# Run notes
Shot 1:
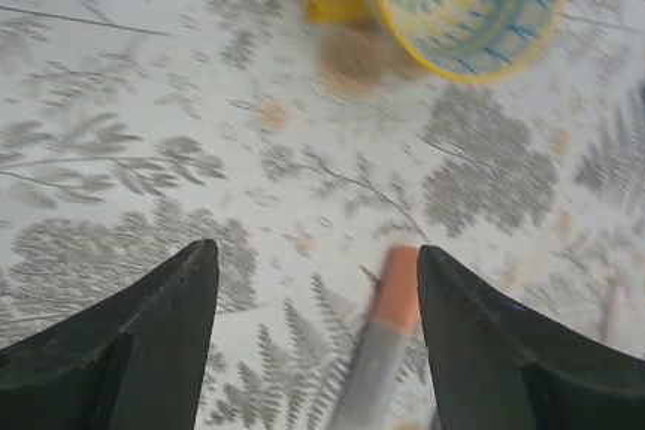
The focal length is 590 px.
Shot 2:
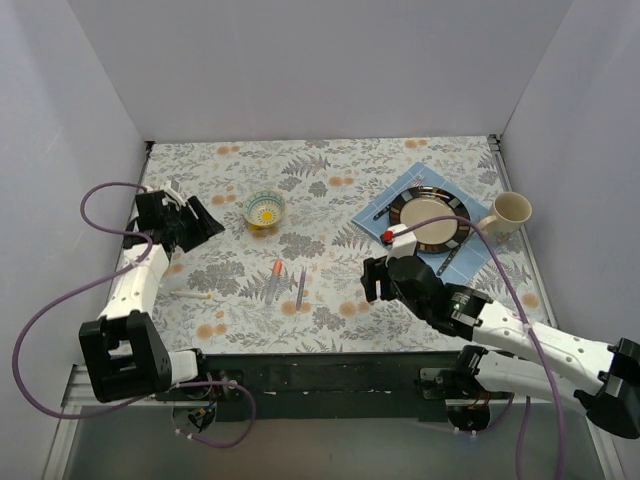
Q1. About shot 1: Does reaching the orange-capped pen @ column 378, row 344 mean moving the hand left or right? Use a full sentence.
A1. The side of the gripper that the orange-capped pen @ column 378, row 344 is on is the right.

